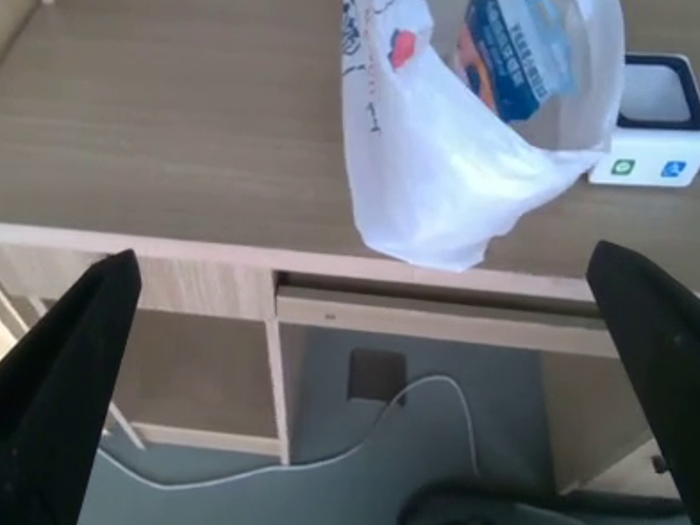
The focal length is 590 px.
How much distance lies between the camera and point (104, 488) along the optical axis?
1.027 m

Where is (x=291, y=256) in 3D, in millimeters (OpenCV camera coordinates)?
(-49, -4, 489)

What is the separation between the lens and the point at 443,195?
0.396m

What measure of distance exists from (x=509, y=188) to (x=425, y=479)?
32.66 inches

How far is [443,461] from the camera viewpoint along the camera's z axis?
110.1cm

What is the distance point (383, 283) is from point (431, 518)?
2.101 ft

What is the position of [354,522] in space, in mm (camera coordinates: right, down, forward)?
(7, 463, 1026)

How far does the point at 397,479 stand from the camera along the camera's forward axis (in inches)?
42.28

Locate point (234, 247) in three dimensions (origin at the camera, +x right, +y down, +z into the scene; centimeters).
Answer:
(-9.6, -1.2, 48.5)

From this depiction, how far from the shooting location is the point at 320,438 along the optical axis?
1107mm

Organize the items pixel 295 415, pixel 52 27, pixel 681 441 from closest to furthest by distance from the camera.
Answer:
pixel 681 441, pixel 52 27, pixel 295 415

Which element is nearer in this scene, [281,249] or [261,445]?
[281,249]

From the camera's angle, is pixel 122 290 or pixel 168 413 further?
pixel 168 413

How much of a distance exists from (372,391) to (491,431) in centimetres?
24.1

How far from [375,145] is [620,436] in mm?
647

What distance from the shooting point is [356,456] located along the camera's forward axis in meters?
1.095

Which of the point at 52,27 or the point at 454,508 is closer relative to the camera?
the point at 52,27

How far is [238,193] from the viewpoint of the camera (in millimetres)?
519

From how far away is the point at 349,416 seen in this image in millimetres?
1137

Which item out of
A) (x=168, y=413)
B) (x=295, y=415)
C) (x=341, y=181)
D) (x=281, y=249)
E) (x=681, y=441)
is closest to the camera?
(x=681, y=441)

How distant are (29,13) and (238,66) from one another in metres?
0.264

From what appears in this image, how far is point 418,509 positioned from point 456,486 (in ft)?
0.275

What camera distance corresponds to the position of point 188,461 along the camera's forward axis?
1063mm
